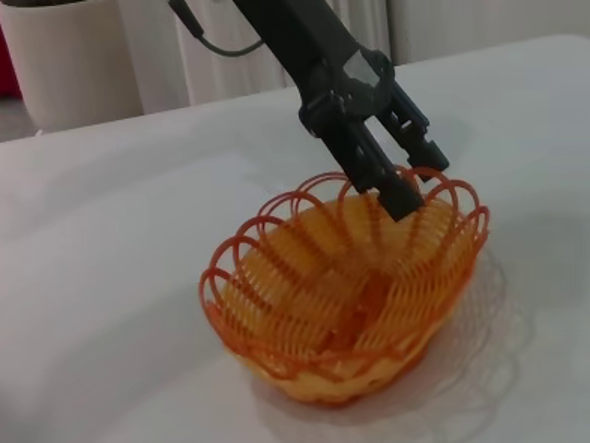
From the camera's viewpoint, the farther of the spot at x=3, y=355 and the spot at x=171, y=77 is the spot at x=171, y=77.
From the camera's viewpoint, the farther of the spot at x=117, y=24 and the spot at x=394, y=266 is the spot at x=117, y=24.
From the camera's viewpoint, the farther of the spot at x=313, y=173 and the spot at x=225, y=406 is the spot at x=313, y=173.
The spot at x=32, y=277 lies at roughly 549 millimeters from the camera.
